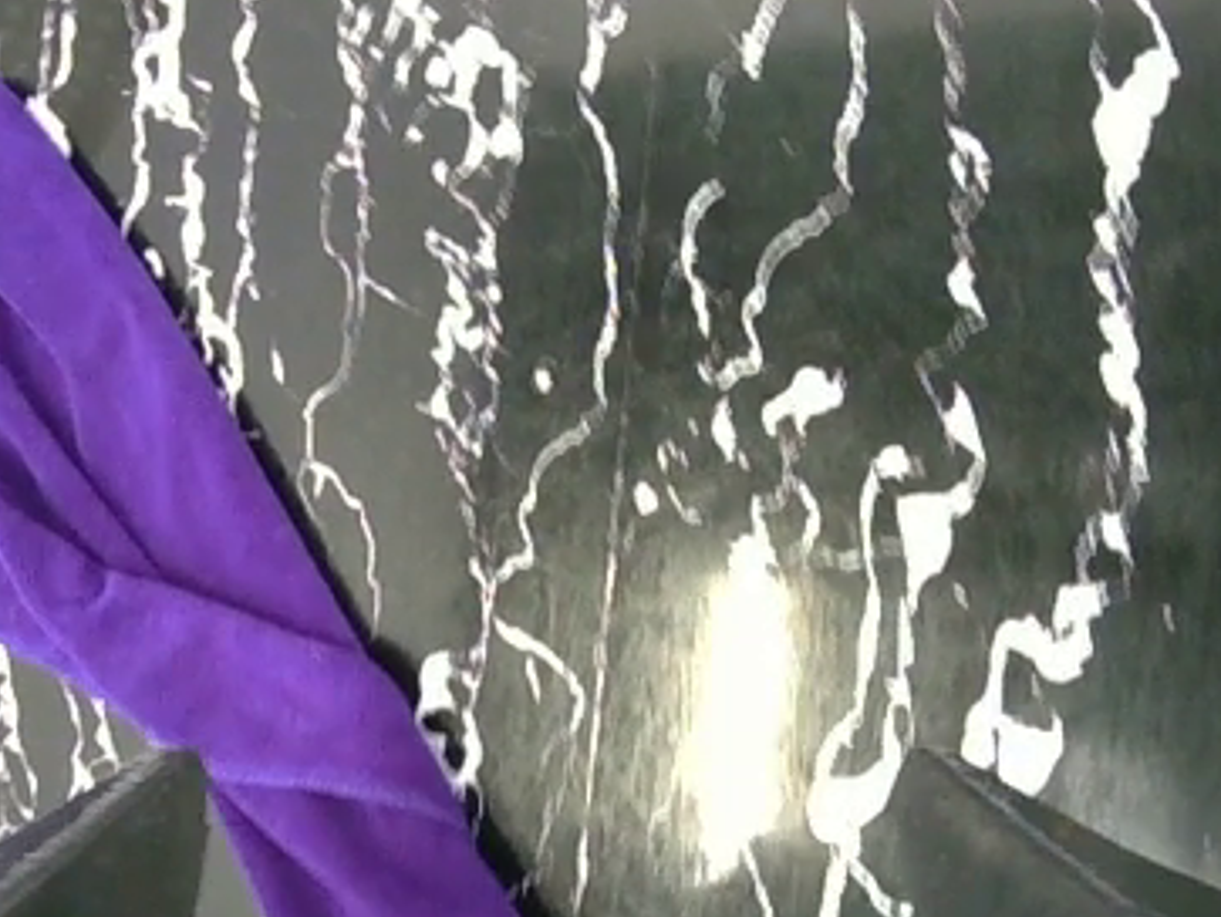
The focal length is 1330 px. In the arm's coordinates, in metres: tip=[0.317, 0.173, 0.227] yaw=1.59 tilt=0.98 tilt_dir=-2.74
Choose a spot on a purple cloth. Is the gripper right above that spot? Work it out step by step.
Purple cloth: at (45, 480)
Going straight down, the gripper lands at: (975, 692)
Error right in the picture ≈ -0.315 m
Error up in the picture ≈ 0.071 m
Picture right, in the arm's axes = (cos(yaw), sin(yaw)) = (cos(1.59), sin(1.59)) = (-0.019, 1.000)
Picture up, in the arm's axes = (-sin(yaw), cos(yaw)) = (-1.000, -0.019)
Move = error right · picture right + error up · picture up = -0.315 · (-0.019, 1.000) + 0.071 · (-1.000, -0.019) = (-0.065, -0.316) m
Target = tip + move = (0.317, 0.173) + (-0.065, -0.316) = (0.252, -0.143) m
Distance to move = √((-0.065)² + (-0.316)²) = 0.323 m
Lined up (within 0.02 m)? 0.323 ≥ 0.02, so no
